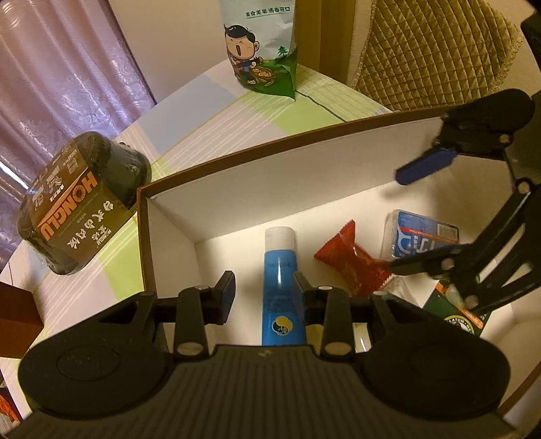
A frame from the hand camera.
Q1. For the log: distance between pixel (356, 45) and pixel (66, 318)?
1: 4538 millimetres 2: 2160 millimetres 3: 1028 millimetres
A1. 3: 1028 millimetres

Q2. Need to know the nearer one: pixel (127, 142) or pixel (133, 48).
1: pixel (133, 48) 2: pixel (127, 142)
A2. 2: pixel (127, 142)

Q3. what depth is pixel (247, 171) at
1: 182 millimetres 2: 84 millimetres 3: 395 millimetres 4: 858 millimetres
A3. 1: 182 millimetres

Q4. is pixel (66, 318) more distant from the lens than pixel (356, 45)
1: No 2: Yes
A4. 1: No

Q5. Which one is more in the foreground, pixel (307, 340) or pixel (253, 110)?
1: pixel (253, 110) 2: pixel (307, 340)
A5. 2: pixel (307, 340)

